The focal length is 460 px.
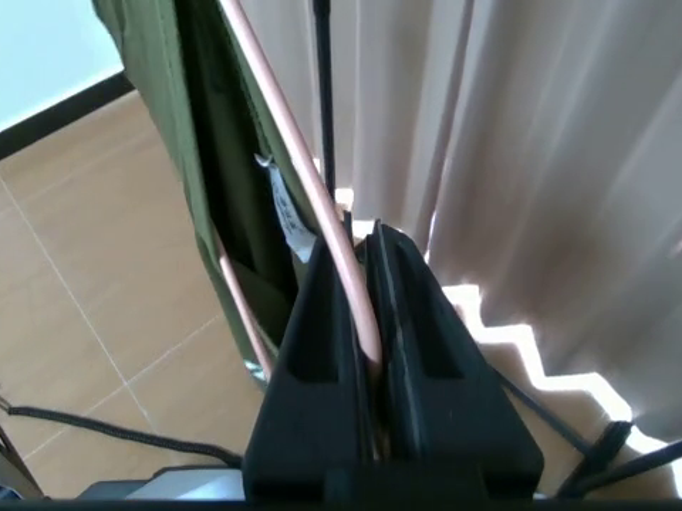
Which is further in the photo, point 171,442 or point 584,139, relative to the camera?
point 171,442

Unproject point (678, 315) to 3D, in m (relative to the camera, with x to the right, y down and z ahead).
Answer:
(0.573, 0.103, 0.795)

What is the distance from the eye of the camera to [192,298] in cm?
126.4

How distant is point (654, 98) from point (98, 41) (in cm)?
175.1

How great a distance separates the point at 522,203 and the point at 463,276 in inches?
12.97

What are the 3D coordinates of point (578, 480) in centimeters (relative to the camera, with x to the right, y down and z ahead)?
(48.9, 46.4, 95.5)

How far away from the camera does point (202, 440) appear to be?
1066 millimetres

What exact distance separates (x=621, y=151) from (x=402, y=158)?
0.455m

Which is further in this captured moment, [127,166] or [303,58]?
[127,166]

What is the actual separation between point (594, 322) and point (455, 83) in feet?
1.883

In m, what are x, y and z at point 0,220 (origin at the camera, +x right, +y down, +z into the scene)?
(-1.103, -0.113, 1.453)

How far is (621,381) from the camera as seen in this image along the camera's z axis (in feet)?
3.338

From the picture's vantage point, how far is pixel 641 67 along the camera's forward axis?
57.1 cm

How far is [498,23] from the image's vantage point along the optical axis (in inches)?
26.45

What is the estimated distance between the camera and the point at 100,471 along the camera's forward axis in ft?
3.403

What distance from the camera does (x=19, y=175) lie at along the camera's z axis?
1559mm

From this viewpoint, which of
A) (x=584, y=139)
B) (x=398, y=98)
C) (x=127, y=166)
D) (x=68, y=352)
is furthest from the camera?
(x=127, y=166)

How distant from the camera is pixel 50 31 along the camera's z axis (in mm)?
1508

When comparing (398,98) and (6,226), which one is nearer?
(398,98)

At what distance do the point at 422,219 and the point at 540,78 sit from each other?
0.492 metres

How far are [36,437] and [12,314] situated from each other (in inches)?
15.14

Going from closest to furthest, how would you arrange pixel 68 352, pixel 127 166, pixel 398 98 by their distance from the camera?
pixel 398 98 < pixel 68 352 < pixel 127 166

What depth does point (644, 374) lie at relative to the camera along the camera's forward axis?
3.150ft
